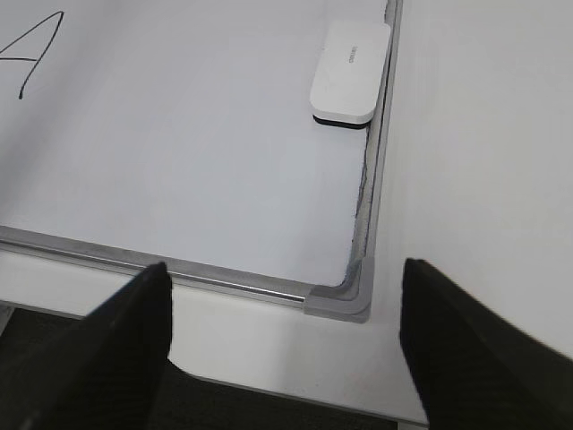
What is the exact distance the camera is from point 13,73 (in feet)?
1.618

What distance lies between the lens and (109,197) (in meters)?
0.399

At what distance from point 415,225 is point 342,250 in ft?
0.227

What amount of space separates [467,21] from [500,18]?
3.8 cm

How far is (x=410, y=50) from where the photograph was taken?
491 mm

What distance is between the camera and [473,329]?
0.083 m

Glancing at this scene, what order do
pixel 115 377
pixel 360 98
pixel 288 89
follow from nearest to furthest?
1. pixel 115 377
2. pixel 360 98
3. pixel 288 89

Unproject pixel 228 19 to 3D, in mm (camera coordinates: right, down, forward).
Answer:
(-72, -217, 533)

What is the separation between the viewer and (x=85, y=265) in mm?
364

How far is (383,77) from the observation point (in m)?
0.456

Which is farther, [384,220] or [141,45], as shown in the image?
[141,45]

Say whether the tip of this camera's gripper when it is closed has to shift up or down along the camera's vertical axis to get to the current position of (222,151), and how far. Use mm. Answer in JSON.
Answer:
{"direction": "up", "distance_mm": 70}

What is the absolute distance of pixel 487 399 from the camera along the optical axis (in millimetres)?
72

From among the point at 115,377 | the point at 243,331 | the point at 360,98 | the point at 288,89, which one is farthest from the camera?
the point at 288,89

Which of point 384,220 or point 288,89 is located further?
point 288,89

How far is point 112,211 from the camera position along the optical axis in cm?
39.0

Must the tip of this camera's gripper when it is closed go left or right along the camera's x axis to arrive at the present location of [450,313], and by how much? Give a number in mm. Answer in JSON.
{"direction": "right", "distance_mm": 33}

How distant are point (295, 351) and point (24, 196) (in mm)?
282

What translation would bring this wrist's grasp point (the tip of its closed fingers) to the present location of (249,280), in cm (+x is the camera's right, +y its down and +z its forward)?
(-2.9, 3.9, 22.1)

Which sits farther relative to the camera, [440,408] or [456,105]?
[456,105]

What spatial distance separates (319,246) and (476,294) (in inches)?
4.92

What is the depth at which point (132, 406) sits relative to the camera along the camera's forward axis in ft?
0.308

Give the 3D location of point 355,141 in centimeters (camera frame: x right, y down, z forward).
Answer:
(6.4, -5.4, 41.5)

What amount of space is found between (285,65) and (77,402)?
17.77 inches

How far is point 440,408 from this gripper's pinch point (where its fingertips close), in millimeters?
47

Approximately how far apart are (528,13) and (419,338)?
54.0 cm

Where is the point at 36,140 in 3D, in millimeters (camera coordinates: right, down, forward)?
(-250, -58, 439)
